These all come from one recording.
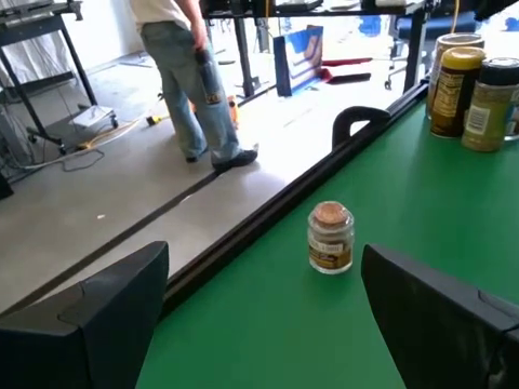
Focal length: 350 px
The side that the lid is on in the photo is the right.
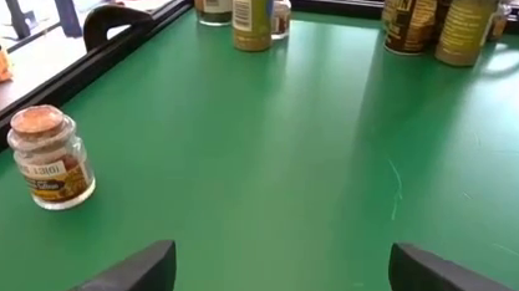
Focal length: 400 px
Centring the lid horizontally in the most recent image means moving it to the right.
